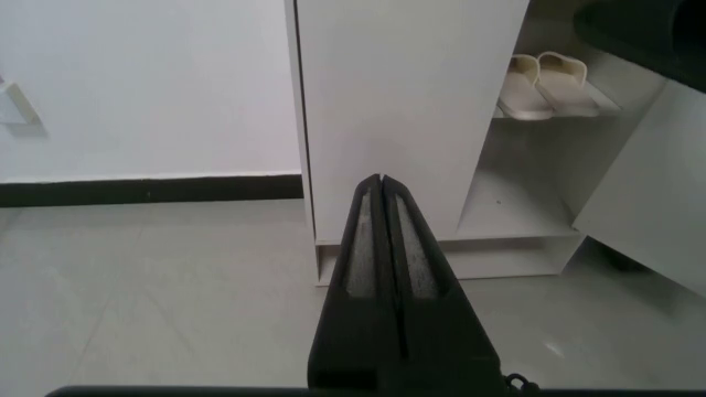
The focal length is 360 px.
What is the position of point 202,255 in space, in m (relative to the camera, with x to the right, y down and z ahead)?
(-0.321, 0.113, 0.776)

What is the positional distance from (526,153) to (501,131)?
0.076 m

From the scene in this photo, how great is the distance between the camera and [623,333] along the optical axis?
26.62 inches

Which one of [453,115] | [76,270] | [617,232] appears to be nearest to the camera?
[453,115]

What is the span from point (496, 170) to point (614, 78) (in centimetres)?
26.2

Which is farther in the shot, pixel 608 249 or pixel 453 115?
pixel 608 249

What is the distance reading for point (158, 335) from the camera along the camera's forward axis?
2.155ft

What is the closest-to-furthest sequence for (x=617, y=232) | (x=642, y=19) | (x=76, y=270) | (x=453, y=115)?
(x=642, y=19), (x=453, y=115), (x=617, y=232), (x=76, y=270)

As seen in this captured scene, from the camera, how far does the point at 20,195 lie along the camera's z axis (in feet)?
2.750

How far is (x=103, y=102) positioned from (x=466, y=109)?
2.236 ft

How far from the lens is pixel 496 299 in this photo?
0.720 m

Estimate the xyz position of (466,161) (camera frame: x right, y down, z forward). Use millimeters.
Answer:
(164, -59, 519)

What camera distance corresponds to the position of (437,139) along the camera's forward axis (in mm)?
485

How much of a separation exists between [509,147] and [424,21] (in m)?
0.528

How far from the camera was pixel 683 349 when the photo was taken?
0.660 m

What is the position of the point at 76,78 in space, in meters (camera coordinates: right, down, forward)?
(-0.513, -0.231, 0.670)

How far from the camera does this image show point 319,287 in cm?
72.7

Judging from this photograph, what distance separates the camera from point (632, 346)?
2.160ft

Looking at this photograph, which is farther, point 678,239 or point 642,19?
point 678,239

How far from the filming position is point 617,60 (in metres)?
0.562

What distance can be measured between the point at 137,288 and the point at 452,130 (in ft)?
2.197

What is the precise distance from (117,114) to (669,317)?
1164 millimetres

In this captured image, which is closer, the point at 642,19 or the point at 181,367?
the point at 642,19
